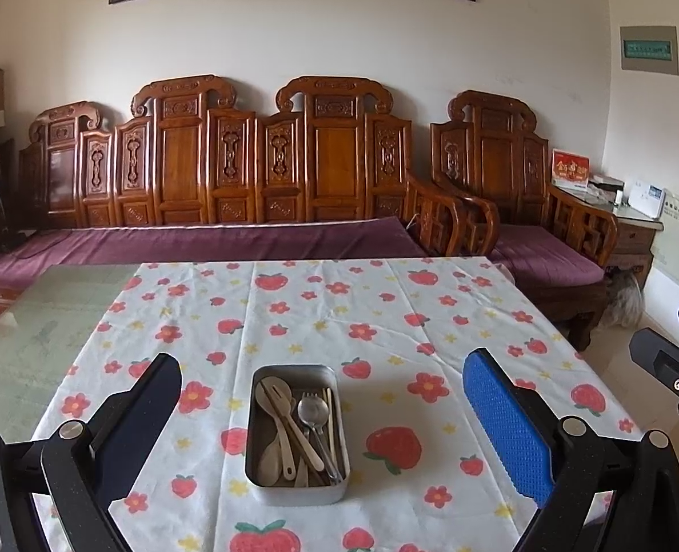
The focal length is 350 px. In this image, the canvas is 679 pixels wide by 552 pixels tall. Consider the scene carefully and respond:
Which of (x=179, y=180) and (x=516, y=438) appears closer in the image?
(x=516, y=438)

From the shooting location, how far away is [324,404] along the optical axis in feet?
1.610

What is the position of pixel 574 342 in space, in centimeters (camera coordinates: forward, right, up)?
(135.0, 109.3, -32.0)

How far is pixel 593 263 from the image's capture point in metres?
1.206

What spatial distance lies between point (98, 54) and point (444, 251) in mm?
1835

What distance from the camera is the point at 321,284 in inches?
32.94

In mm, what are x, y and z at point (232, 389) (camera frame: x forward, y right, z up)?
(528, -169, -185)

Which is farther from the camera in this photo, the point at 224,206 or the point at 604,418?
the point at 224,206

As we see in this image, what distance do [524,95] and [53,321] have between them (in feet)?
7.038

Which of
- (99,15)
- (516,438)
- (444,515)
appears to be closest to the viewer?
(516,438)

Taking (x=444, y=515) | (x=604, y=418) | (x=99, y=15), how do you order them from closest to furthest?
(x=444, y=515) < (x=604, y=418) < (x=99, y=15)

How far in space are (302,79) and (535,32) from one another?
4.271 ft

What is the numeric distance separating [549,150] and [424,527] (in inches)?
75.25

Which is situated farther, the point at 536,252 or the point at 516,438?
the point at 536,252

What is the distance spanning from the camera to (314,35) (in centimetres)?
129.9

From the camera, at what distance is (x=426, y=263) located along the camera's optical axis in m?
0.959

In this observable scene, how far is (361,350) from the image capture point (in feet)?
2.089

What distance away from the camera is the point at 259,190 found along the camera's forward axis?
1.475 m

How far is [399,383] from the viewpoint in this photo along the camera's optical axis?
0.563 metres

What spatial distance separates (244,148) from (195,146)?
230 mm

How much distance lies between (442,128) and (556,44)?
0.944m

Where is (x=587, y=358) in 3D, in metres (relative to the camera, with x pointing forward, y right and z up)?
(1.322, 1.166, -0.403)

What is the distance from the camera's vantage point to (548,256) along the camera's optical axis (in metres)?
1.244
